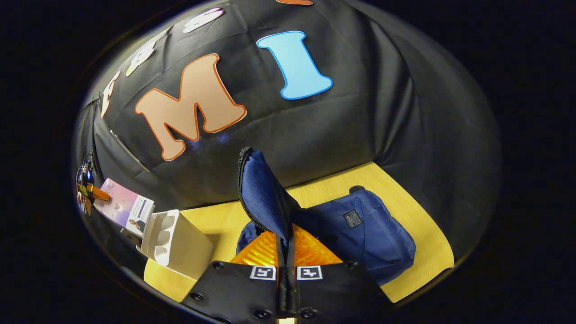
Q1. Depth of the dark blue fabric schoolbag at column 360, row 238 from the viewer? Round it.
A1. 23 cm

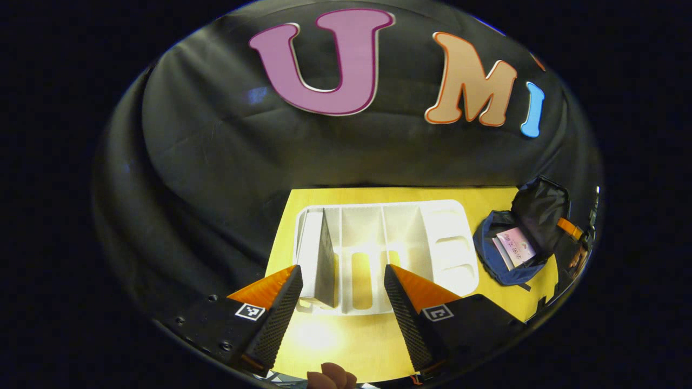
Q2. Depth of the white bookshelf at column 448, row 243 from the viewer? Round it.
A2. 28 cm

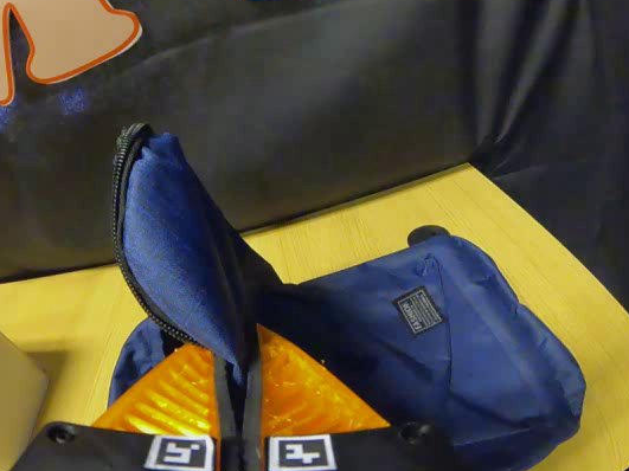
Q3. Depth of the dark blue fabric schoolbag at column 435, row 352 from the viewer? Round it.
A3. 28 cm

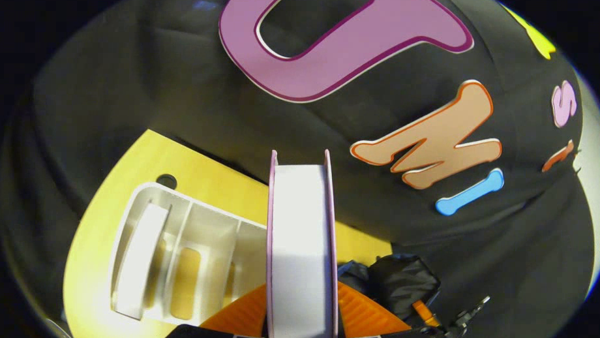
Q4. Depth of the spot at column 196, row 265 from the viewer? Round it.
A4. 36 cm

